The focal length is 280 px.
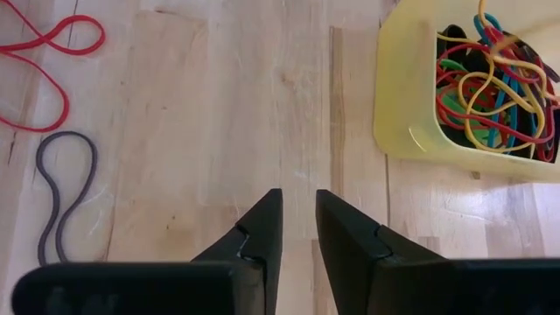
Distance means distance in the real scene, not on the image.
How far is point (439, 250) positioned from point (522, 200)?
95 millimetres

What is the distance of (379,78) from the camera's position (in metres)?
0.211

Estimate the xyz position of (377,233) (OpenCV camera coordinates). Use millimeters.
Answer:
(25, 20, 73)

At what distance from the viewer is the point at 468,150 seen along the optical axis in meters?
0.140

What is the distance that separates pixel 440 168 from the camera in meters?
0.218

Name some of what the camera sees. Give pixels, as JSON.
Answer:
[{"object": "red band", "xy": [80, 51]}, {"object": "grey band", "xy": [65, 189]}]

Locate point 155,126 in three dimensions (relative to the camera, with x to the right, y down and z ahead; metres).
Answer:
(-0.074, -0.018, 0.171)

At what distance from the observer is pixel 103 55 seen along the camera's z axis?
16.9cm

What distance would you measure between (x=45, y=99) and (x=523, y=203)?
35.0 centimetres

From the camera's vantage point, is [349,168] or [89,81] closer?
[89,81]

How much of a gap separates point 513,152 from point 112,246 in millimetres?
274

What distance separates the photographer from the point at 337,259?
87mm

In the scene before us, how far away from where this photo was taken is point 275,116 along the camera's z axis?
19.1 centimetres

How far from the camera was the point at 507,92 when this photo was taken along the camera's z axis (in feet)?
0.617

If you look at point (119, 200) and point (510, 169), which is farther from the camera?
point (510, 169)

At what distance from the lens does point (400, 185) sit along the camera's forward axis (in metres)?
0.207

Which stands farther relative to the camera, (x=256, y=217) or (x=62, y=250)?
(x=62, y=250)

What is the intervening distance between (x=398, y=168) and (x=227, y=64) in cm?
14.2
